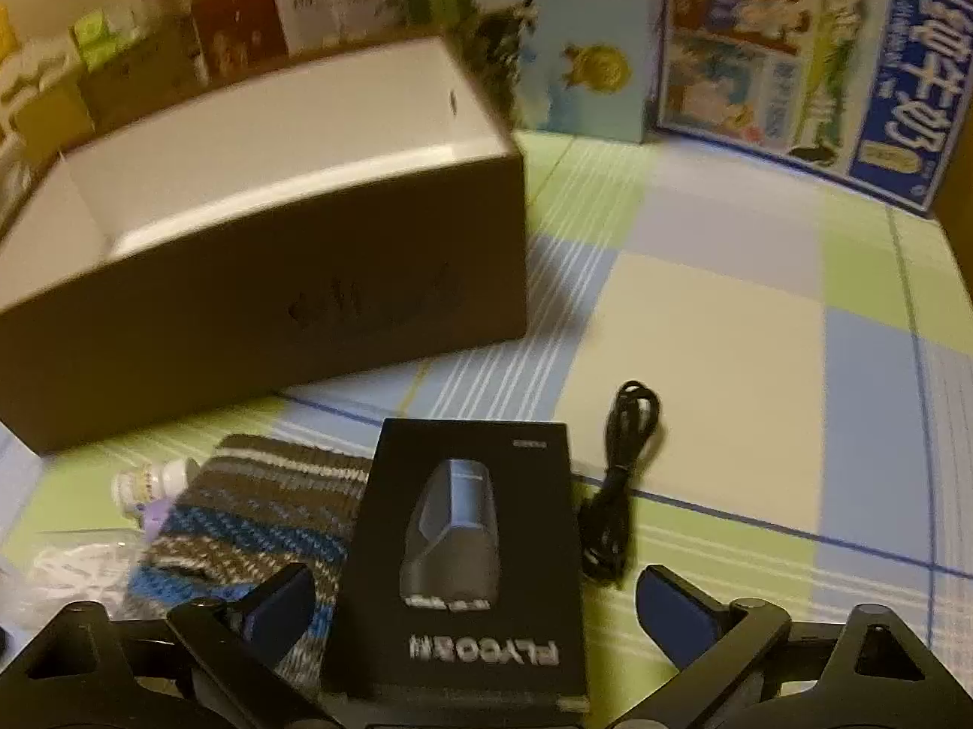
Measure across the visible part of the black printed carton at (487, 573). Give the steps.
Real span ≈ 7.8 cm
Edges: (344, 570), (579, 576)
Span in pixels = √((579 - 344)² + (576 - 570)²) = 235 px
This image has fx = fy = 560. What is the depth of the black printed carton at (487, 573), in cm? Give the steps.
Depth = focal length × real span / span in pixels = 560 × 7.8 / 235 = 18.6 cm
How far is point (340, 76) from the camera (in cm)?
36.1
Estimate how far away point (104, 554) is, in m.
0.240
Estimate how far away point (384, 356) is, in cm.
29.3
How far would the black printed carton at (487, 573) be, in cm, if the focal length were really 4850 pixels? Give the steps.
Depth = focal length × real span / span in pixels = 4850 × 7.8 / 235 = 161.0 cm
